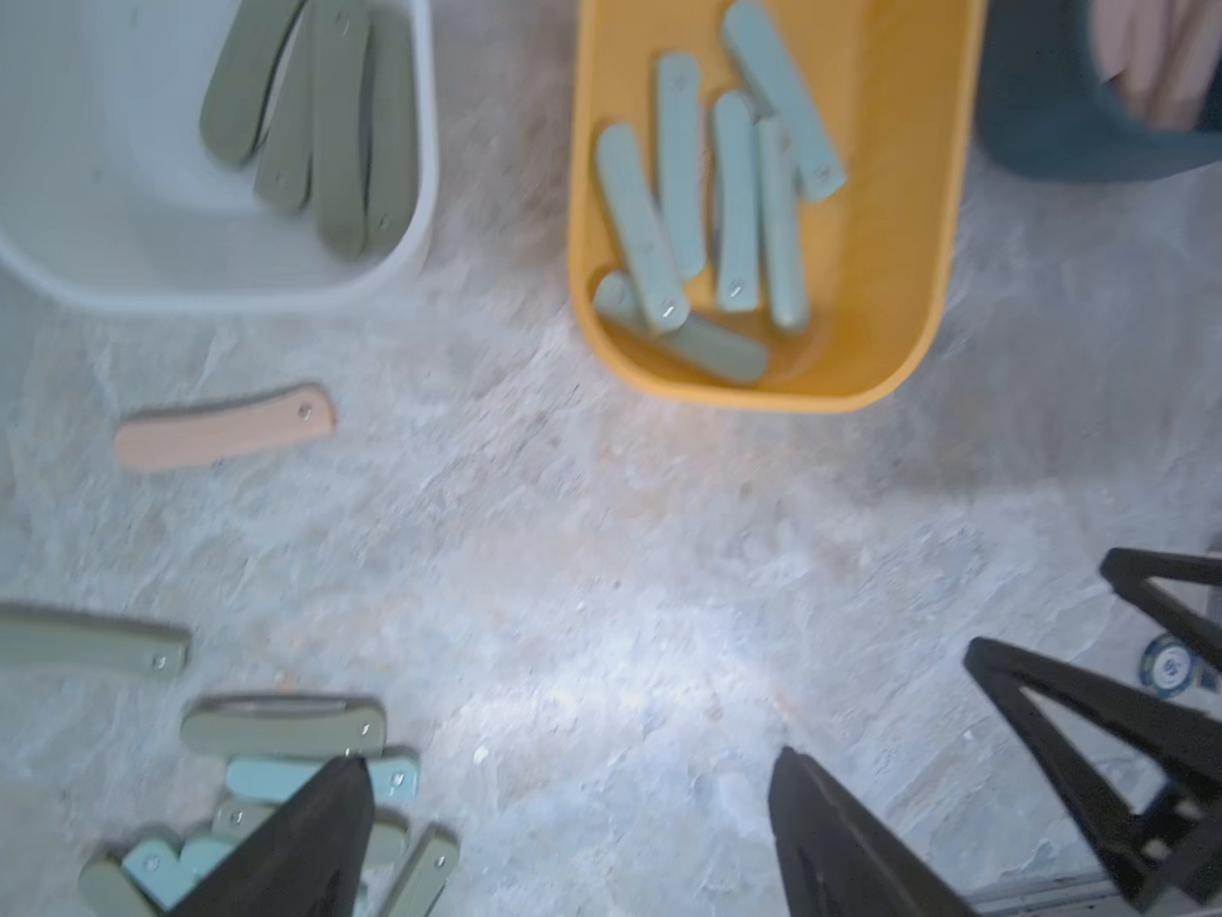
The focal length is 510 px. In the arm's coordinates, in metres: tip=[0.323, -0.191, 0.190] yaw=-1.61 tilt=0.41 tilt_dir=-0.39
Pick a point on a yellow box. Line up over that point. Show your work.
Yellow box: at (890, 197)
Where the gripper would land: (526, 549)
Gap right in the image: about 0.173 m
Gap up in the image: about 0.161 m
Image right, in the arm's axes = (cos(yaw), sin(yaw)) = (cos(-1.61), sin(-1.61)) = (-0.039, -0.999)
Image up, in the arm's axes = (-sin(yaw), cos(yaw)) = (0.999, -0.039)
Move = gap right * image right + gap up * image up = 0.173 * (-0.039, -0.999) + 0.161 * (0.999, -0.039) = (0.154, -0.179) m
Goal = tip + move = (0.323, -0.191) + (0.154, -0.179) = (0.477, -0.370) m
Distance to move = sqrt(0.154^2 + (-0.179)^2) = 0.236 m
Already lined up (within 0.02 m)? 0.236 >= 0.02, so no
